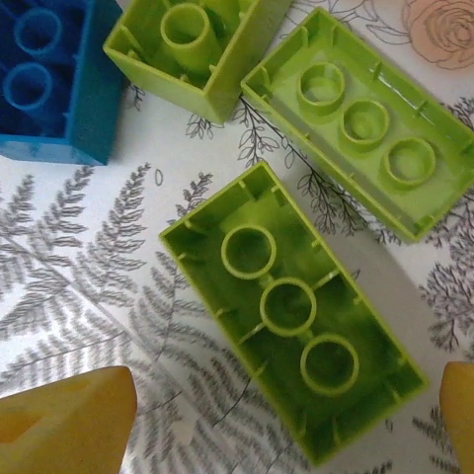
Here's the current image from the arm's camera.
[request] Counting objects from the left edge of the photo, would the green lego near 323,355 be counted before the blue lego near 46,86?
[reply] no
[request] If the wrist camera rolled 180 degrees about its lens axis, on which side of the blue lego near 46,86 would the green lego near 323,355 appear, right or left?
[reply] left
